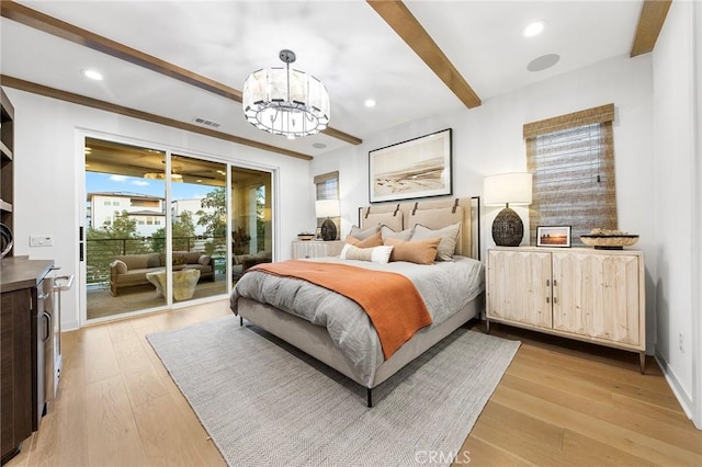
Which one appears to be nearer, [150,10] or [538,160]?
[150,10]

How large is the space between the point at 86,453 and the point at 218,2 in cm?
279

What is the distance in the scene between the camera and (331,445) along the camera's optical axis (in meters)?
1.38

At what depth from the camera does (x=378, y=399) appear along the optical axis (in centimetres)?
175

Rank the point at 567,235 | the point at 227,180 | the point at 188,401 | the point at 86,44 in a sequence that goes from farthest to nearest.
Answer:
the point at 227,180, the point at 567,235, the point at 86,44, the point at 188,401

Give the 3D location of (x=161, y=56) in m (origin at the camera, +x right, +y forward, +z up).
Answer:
(-1.69, 2.40, 1.59)

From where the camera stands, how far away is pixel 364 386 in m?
1.72

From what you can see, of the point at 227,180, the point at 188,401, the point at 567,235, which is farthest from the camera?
the point at 227,180

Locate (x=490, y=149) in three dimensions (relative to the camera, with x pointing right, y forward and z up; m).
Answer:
(1.70, 3.26, 1.02)

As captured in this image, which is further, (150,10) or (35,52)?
(35,52)

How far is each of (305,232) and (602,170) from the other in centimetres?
457

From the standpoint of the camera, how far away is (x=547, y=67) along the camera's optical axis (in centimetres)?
267

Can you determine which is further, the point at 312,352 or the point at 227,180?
the point at 227,180

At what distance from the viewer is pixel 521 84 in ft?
9.84

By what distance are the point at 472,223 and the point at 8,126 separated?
16.6 ft

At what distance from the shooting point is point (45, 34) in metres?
2.12

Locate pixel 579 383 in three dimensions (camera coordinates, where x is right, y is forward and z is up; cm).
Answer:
(163, 191, -107)

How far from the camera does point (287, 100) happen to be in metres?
2.07

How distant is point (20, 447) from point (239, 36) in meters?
2.91

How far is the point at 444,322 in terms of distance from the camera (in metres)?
2.42

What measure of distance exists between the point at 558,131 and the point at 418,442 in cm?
312

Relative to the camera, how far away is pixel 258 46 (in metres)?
2.28

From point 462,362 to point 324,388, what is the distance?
1150 millimetres
